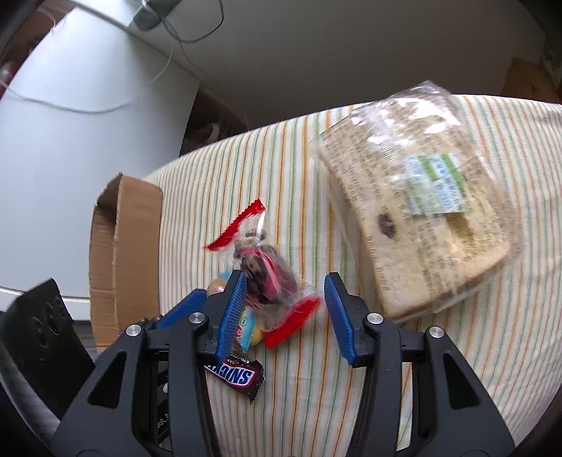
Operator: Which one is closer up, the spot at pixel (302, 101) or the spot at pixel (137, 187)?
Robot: the spot at pixel (137, 187)
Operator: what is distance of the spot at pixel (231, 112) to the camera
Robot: 644 millimetres
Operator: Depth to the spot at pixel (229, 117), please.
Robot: 645 millimetres
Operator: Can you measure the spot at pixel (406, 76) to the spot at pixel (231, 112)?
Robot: 548 millimetres
